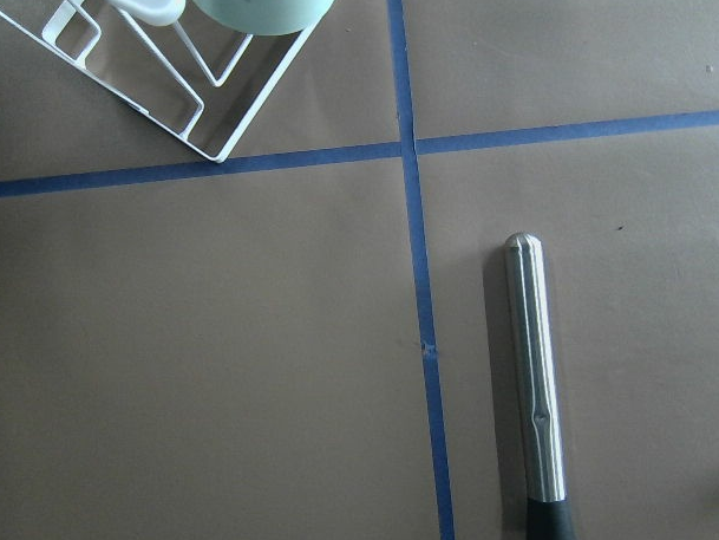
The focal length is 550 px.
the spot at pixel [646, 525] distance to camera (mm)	375
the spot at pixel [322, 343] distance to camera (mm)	362
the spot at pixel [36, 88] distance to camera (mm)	348
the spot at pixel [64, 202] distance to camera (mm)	352
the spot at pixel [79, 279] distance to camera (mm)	355
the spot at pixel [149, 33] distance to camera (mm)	346
